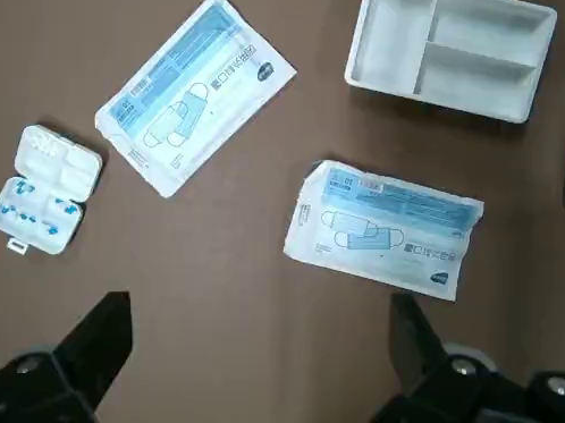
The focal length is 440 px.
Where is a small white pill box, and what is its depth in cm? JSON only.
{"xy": [36, 210], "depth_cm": 60.1}
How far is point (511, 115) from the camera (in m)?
0.562
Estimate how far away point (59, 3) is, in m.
0.575
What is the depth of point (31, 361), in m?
0.097
